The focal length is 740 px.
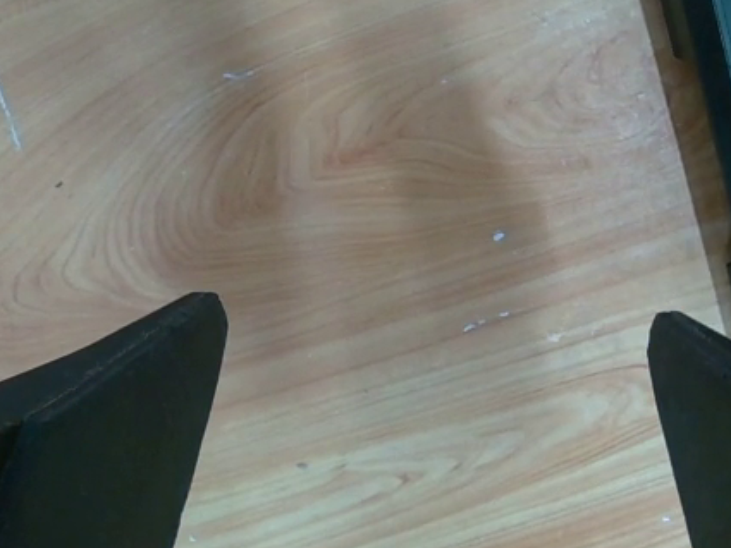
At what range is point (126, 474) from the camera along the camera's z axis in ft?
0.365

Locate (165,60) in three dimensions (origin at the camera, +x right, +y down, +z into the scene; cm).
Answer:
(-4.6, -5.0, 17.5)

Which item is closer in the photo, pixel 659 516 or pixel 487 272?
pixel 487 272

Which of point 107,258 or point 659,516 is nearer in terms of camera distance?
point 107,258

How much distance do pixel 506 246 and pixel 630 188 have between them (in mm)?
35

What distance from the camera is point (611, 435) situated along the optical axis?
206 mm

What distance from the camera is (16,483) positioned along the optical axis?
0.083 meters

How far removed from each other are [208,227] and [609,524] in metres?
0.142

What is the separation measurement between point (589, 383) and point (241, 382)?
0.094 m

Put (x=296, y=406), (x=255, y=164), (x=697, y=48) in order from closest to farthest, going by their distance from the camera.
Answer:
(x=697, y=48)
(x=255, y=164)
(x=296, y=406)

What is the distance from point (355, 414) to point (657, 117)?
4.38 inches

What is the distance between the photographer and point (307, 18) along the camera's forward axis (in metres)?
0.171

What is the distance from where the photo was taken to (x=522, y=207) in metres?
0.185

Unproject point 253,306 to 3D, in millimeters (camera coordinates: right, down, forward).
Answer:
(-28, 8, 196)

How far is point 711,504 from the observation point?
0.111 meters

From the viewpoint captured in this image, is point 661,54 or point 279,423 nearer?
point 661,54

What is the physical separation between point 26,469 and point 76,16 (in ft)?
0.401

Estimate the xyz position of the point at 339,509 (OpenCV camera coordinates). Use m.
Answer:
(-0.007, 0.066, 0.216)

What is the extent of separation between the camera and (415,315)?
195 mm

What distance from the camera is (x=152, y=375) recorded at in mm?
119

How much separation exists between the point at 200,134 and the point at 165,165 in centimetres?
1.2

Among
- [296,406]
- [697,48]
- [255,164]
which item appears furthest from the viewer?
[296,406]

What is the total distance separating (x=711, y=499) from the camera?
0.364ft
